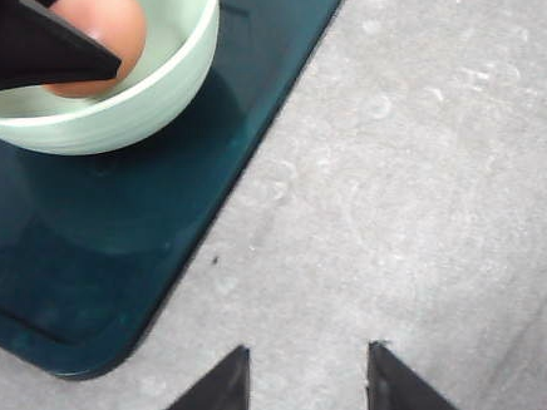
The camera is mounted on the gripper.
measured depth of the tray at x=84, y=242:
26.4 cm.
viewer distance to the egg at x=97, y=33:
24.7 cm.
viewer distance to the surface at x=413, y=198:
26.7 cm.
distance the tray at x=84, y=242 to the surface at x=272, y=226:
8.6 cm.
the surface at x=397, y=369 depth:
10.8 cm.
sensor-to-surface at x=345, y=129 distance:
29.0 cm.
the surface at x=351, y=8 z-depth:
33.1 cm.
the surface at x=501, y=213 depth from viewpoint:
26.0 cm.
